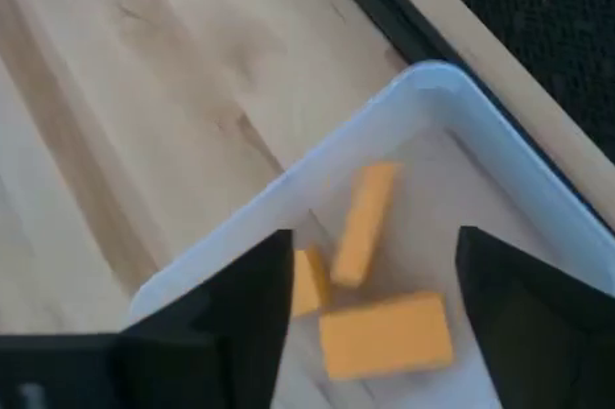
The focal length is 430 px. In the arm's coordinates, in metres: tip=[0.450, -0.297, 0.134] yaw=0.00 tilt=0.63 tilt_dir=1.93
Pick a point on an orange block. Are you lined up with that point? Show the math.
Orange block: pixel (387, 337)
Where the gripper would land if it went straight down: (412, 260)
Error right in the image ~ -0.011 m
Error up in the image ~ -0.036 m
Image right, in the arm's axes = (cos(yaw), sin(yaw)) = (cos(0.00), sin(0.00)) = (1.000, 0.000)
Image up, in the arm's axes = (-sin(yaw), cos(yaw)) = (0.000, 1.000)
Move = error right * image right + error up * image up = -0.011 * (1.000, 0.000) + (-0.036) * (0.000, 1.000) = (-0.011, -0.036) m
New position = tip + move = (0.450, -0.297) + (-0.011, -0.036) = (0.439, -0.333) m
Distance to move = sqrt((-0.011)**2 + (-0.036)**2) = 0.038 m
Lined up (within 0.02 m)? 0.038 >= 0.02, so no
